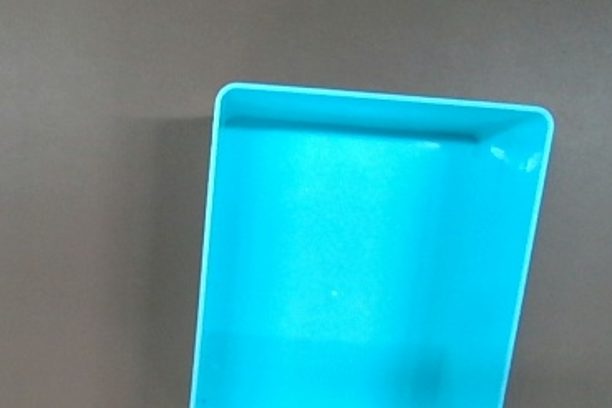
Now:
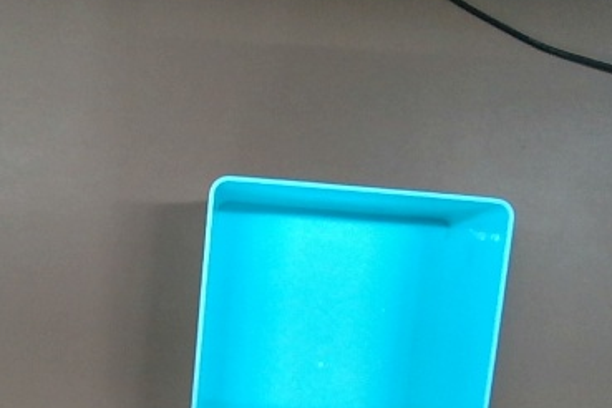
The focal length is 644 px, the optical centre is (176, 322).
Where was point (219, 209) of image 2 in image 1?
[226, 124]
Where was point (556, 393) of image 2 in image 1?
[586, 325]
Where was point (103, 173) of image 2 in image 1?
[99, 85]
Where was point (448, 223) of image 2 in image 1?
[477, 138]
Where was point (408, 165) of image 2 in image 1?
[435, 73]
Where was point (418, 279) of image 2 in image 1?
[442, 201]
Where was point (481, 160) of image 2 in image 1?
[517, 66]
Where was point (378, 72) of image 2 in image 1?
out of view
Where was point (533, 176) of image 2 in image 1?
[574, 85]
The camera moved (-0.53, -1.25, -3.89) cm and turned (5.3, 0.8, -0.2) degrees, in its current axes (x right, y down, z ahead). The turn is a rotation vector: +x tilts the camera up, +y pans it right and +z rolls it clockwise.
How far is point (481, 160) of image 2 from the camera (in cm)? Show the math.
Match in image 1: (517, 66)
Lens distortion: small
Corrected for the turn = (517, 66) rotated by (-5.3, -0.8, 0.2) degrees = (496, 135)
Shift in y = 135 − 160 = -25 px
Pixels from centre = 135 − 322 = -187 px
Depth = (focal length × move down − pixels from centre × move ahead) ÷ shift = (644 × (-1.25) − (-187) × (-3.89)) ÷ (-25) = (-805 − 727.43) ÷ (-25) = -1532.43 ÷ (-25) = 61.3 cm
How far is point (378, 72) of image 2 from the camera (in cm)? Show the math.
Match in image 1: out of view, so can't triangulate
Depth ≈ 59.5 cm
